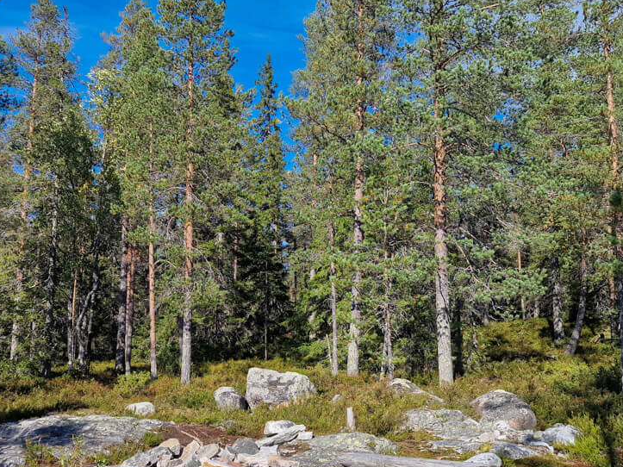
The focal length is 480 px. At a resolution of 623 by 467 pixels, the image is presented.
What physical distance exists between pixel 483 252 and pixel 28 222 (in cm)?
2063

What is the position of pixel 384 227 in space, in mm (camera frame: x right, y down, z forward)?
(2589, -251, 17784)

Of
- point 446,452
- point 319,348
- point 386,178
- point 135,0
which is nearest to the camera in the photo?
point 446,452

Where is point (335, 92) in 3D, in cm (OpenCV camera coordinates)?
(88, -546, 1837)

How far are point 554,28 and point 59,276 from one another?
82.0 feet

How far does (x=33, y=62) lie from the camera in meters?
24.6

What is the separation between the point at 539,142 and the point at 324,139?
7.74 meters

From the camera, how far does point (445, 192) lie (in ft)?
58.2

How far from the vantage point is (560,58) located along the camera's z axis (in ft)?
62.8

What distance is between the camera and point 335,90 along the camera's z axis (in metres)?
18.3

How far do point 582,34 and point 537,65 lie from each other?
167cm

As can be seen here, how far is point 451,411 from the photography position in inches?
579

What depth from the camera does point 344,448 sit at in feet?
38.6

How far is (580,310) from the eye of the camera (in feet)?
79.6

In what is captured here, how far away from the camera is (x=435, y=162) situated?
17.7 m

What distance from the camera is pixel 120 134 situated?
69.2 feet

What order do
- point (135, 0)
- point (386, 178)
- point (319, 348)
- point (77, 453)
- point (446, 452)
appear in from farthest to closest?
point (135, 0) → point (319, 348) → point (386, 178) → point (446, 452) → point (77, 453)

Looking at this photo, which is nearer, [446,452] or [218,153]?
[446,452]

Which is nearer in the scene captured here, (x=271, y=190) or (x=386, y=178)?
(x=386, y=178)

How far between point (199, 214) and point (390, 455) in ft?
37.7

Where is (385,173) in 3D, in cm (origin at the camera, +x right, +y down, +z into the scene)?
(278, -235, 1873)

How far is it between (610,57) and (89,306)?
28147 mm
